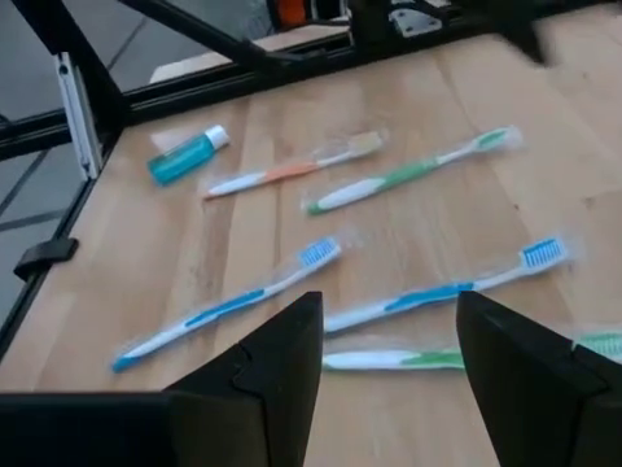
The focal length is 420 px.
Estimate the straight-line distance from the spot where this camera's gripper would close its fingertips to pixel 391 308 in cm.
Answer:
16.8

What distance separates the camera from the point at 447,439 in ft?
0.701

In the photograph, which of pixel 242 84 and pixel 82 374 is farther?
pixel 242 84

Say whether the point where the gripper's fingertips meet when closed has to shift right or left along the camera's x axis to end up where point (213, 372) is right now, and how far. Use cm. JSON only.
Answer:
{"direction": "left", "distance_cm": 3.5}

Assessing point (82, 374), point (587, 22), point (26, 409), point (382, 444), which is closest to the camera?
point (26, 409)

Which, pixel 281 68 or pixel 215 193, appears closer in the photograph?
pixel 215 193

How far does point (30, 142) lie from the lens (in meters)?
0.609

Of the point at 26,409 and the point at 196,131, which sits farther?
the point at 196,131

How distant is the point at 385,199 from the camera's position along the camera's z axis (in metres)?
0.353

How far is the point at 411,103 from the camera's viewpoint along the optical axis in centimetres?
44.1

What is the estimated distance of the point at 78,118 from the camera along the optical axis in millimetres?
519

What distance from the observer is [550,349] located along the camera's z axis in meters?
0.068

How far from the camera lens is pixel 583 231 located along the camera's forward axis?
27.3 centimetres

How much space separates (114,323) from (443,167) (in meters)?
0.299

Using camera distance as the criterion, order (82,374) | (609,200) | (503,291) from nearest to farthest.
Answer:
(503,291)
(609,200)
(82,374)

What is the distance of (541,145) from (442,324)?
19.4 centimetres

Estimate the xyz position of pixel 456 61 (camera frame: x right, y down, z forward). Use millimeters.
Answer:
(172, -202, 477)

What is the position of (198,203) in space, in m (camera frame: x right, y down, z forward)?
(-0.109, -0.030, 0.424)

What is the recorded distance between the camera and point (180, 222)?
41.0cm

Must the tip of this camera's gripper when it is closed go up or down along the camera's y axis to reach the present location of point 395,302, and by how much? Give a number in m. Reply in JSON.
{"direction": "down", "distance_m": 0.027}

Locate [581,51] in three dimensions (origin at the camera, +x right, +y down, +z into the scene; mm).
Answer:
(289, -195, 420)

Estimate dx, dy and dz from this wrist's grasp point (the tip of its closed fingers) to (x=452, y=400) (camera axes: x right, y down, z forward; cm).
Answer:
(5.9, 7.4, 11.9)

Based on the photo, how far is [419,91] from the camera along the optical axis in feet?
1.488

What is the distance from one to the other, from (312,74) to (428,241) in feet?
1.074

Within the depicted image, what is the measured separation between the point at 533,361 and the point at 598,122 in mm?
367

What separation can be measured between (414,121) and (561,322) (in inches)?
9.87

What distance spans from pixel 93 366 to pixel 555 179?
14.81 inches
